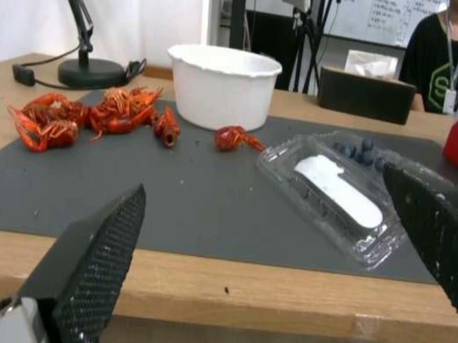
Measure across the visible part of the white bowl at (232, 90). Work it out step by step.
Actual size ~ 18.0 cm
Edge pixels: (174, 82), (271, 96)
Size in the image = sqrt((271 - 174)**2 + (96 - 82)**2) = 98 px
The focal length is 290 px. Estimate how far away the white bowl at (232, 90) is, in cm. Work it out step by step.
Distance = focal length * actual size / size in the image = 290 * 18.0 / 98 = 53.3 cm
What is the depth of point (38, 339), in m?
0.063
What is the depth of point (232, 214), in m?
0.336
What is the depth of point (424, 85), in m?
1.887
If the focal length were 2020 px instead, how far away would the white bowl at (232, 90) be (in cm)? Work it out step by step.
Distance = focal length * actual size / size in the image = 2020 * 18.0 / 98 = 371.0 cm
